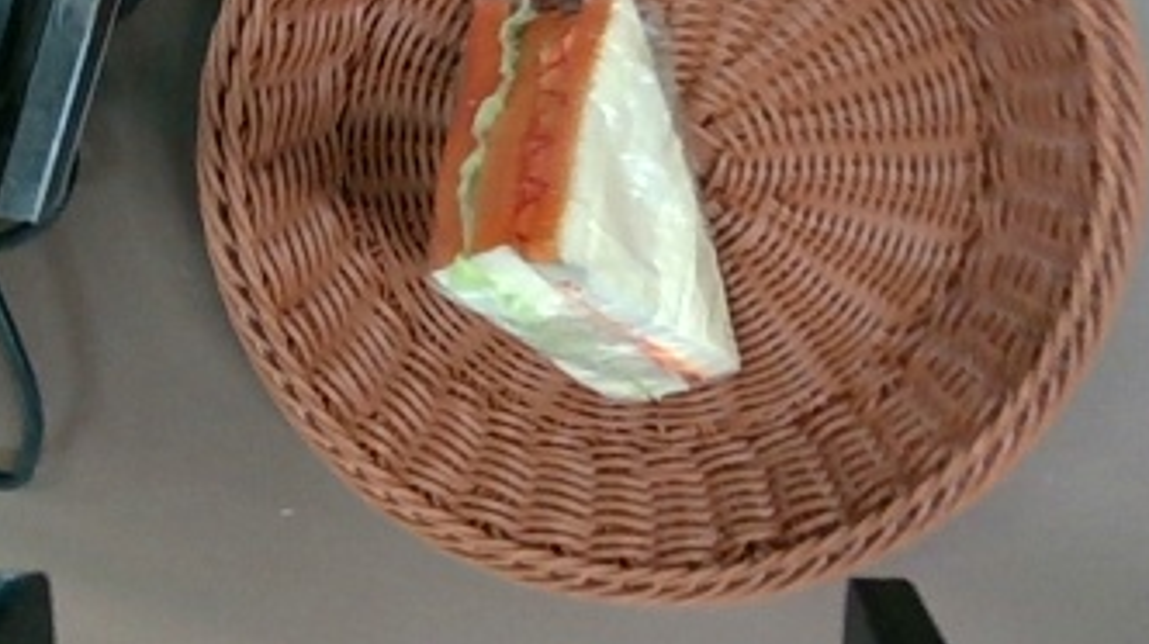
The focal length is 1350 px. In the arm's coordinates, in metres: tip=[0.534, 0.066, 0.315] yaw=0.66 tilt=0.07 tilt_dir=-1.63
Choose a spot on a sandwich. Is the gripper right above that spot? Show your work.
Sandwich: pixel (569, 216)
Going straight down, the gripper lands at: (540, 213)
Offset right in the picture ≈ 0.007 m
Offset up in the picture ≈ -0.001 m
Picture right, in the arm's axes = (cos(yaw), sin(yaw)) = (cos(0.66), sin(0.66)) = (0.790, 0.613)
Picture up, in the arm's axes = (-sin(yaw), cos(yaw)) = (-0.613, 0.790)
Move = offset right · picture right + offset up · picture up = 0.007 · (0.790, 0.613) + (-0.001) · (-0.613, 0.790) = (0.006, 0.004) m
Target = tip + move = (0.534, 0.066) + (0.006, 0.004) = (0.540, 0.070) m
Distance to move = √(0.006² + 0.004²) = 0.007 m
Lined up (within 0.02 m)? 0.007 < 0.02, so yes
